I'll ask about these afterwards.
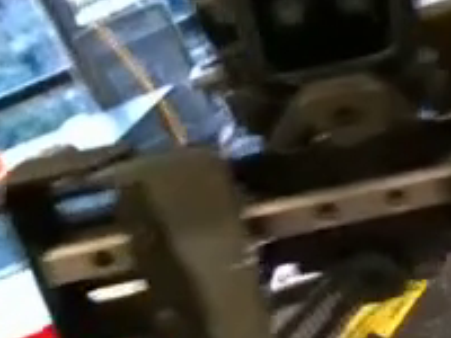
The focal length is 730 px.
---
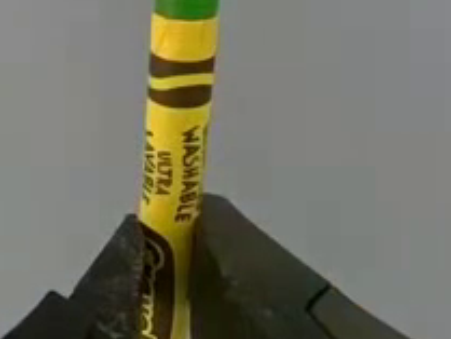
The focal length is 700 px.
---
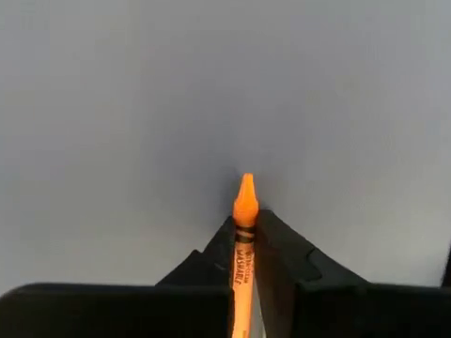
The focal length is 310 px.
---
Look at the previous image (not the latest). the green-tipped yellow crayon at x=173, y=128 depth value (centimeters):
9.3
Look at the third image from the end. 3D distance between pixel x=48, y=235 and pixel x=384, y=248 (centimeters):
9.0
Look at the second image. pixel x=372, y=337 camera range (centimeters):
6.9
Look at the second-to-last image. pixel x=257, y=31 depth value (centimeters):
30.3
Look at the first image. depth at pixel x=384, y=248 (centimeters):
20.7
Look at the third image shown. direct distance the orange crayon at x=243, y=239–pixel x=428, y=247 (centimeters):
9.8
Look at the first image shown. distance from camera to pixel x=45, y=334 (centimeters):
74.8
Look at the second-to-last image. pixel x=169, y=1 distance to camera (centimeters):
8.9
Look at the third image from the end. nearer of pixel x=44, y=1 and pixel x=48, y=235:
pixel x=48, y=235
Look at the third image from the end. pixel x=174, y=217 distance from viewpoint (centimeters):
18.6
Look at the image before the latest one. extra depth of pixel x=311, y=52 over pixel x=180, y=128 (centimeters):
20.1
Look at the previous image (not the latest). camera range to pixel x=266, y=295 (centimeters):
7.7
